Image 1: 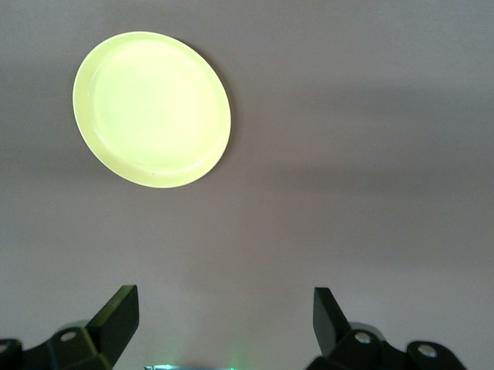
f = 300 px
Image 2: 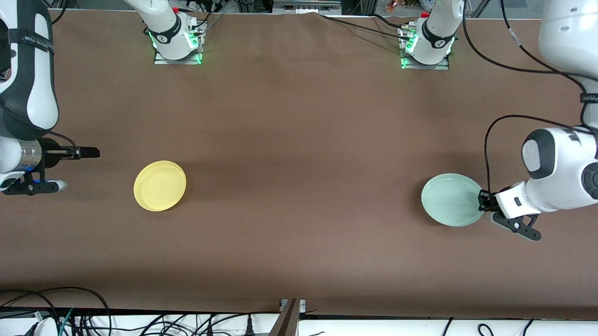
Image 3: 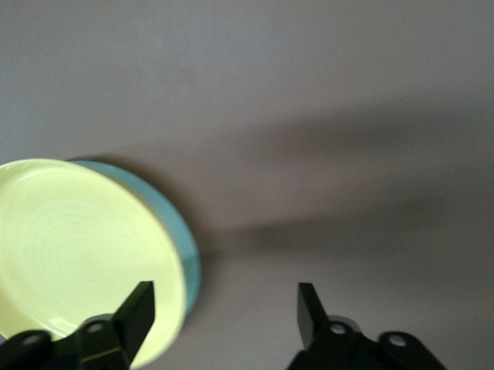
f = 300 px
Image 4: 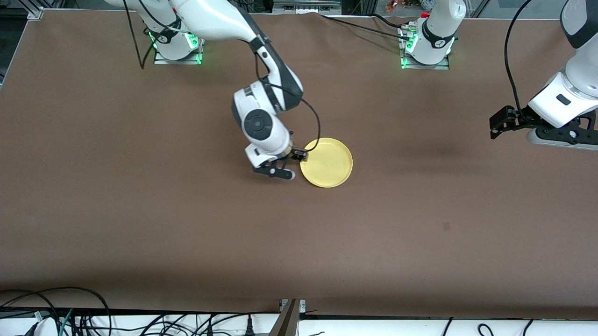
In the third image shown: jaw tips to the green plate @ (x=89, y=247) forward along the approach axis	10 cm
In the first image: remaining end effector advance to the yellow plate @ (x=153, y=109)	22 cm
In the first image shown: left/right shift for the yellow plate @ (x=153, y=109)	left: 10 cm
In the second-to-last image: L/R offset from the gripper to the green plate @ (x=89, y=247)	left: 13 cm
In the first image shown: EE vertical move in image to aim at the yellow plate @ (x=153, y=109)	up
